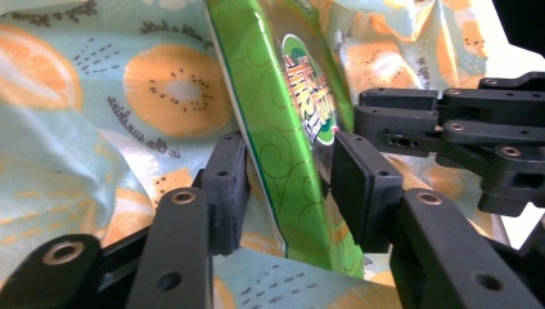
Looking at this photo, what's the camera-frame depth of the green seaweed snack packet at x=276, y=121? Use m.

It's 0.093 meters away.

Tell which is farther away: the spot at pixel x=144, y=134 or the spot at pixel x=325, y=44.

The more distant is the spot at pixel x=325, y=44.

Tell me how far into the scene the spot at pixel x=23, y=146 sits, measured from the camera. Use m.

Depth: 0.088 meters.

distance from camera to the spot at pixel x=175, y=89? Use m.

Approximately 0.125 meters.

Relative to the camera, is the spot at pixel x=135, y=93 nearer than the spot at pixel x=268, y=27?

no

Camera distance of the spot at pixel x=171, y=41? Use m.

Roughly 0.131 meters from the viewpoint.

